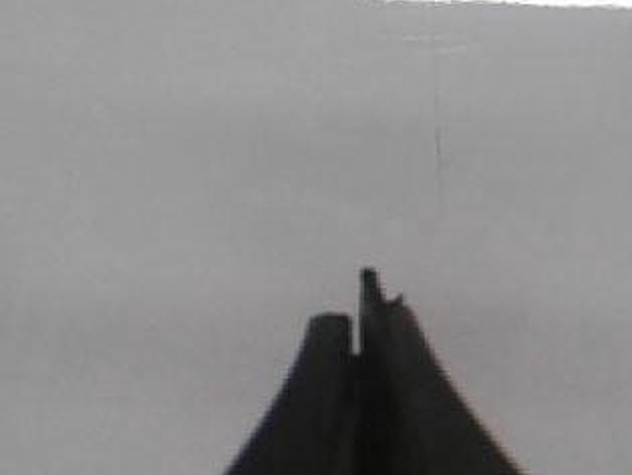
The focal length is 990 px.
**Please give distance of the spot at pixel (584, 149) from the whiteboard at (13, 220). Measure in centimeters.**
That's roughly 18.6 cm.

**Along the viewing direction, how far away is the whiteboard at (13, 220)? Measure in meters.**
It's roughly 0.332 m from the lens.

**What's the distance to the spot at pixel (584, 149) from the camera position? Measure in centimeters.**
Somewhere near 30.3 cm.

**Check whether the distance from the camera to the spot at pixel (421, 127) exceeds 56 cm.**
no

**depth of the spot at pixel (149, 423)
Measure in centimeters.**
It's roughly 34.0 cm from the lens.

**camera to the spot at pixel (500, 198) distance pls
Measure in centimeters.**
Around 30.9 cm.

